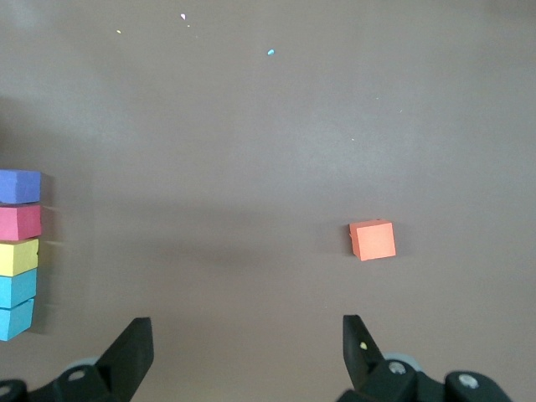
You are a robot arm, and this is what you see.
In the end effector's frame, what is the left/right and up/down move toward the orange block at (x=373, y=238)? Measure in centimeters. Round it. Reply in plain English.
The in-plane displacement from the gripper axis to the orange block at (x=373, y=238) amounts to 19cm right and 5cm down.
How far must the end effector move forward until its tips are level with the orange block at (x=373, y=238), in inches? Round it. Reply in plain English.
Depth-wise, along the approach, the orange block at (x=373, y=238) lies in front of the fingers by 15in.
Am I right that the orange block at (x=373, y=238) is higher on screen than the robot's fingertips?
Yes.
